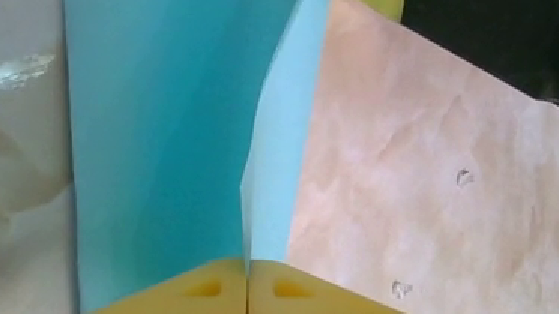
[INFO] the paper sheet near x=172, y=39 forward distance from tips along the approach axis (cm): 4.5
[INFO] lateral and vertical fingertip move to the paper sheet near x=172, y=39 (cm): left 1.6 and up 2.4
